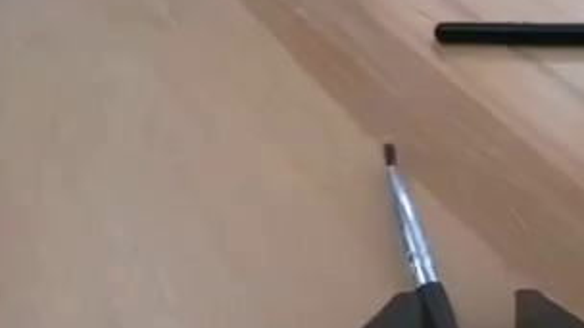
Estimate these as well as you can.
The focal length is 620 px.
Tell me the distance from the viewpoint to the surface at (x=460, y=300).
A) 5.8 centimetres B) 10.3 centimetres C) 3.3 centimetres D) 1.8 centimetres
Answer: B
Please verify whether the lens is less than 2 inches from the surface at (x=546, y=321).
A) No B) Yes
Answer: A
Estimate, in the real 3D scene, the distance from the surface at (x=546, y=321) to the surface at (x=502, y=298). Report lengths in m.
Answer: 0.014 metres
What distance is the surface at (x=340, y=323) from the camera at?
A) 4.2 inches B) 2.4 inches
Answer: A
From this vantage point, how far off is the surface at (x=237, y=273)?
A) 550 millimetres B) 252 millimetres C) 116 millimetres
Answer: C
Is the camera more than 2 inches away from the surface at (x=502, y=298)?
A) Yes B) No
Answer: A
